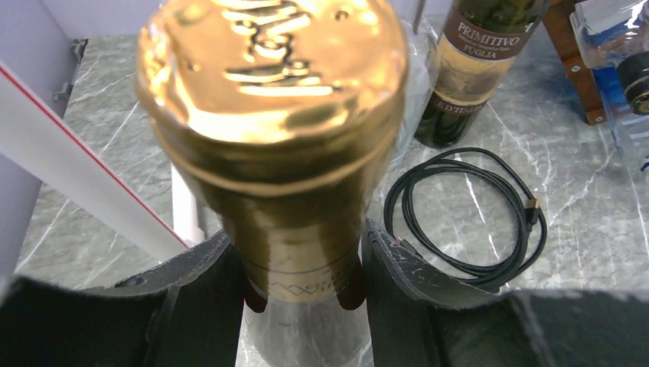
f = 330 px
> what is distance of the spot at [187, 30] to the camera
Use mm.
Roughly 63 millimeters.
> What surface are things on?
A grey marble-look surface with pale veins
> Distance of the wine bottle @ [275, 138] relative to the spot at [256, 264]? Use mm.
Roughly 53 millimeters.
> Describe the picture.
A black gripper holds a shiny gold-topped object above a grey marble-look surface, with a coiled black cable, a dark wine bottle and other items behind it.
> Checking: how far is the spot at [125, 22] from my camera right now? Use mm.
Looks like 496 millimeters.
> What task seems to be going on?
The gripper seems to be grasping or moving a gold-topped, bottle-like object.
